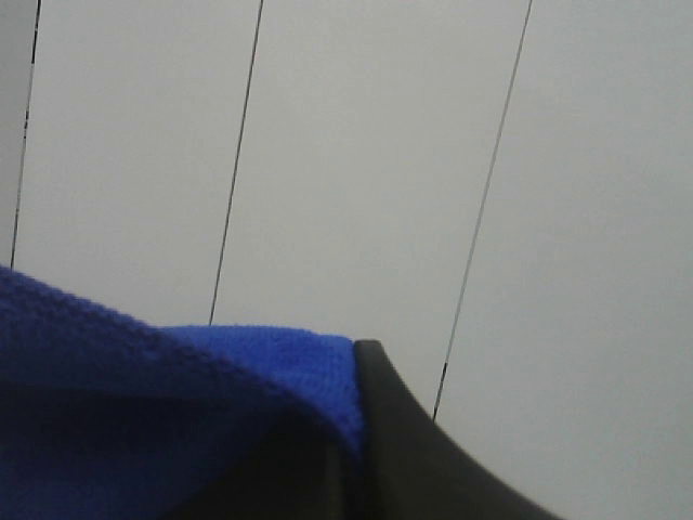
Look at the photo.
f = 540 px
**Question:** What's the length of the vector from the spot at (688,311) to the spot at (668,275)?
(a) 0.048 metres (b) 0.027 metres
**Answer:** a

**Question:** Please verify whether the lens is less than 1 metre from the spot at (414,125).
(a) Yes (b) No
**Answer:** a

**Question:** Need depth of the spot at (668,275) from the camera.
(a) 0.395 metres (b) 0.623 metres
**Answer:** b

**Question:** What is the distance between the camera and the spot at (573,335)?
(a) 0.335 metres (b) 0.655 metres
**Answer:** b

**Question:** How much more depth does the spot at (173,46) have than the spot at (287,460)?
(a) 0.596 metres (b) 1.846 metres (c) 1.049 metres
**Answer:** a

